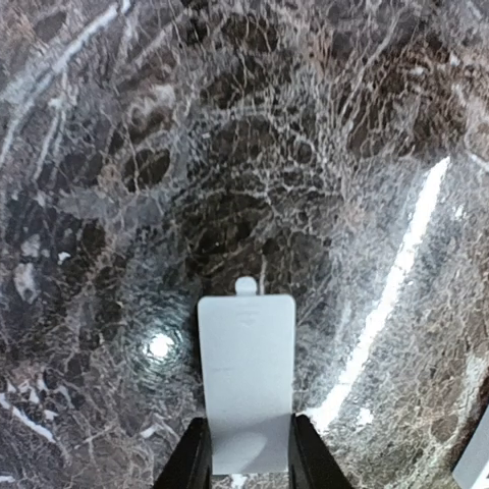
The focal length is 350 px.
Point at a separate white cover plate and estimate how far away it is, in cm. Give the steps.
Position in the image: (246, 330)
Edge pixels: (203, 385), (291, 383)
Apparent size = sqrt((291 - 203)^2 + (385 - 383)^2) = 88 px
True size: about 2.3 cm
Distance from the camera = focal length * true size / apparent size = 350 * 2.3 / 88 = 9.1 cm
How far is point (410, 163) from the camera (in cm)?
12.2
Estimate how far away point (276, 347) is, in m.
0.087
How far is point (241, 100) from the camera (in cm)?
12.0
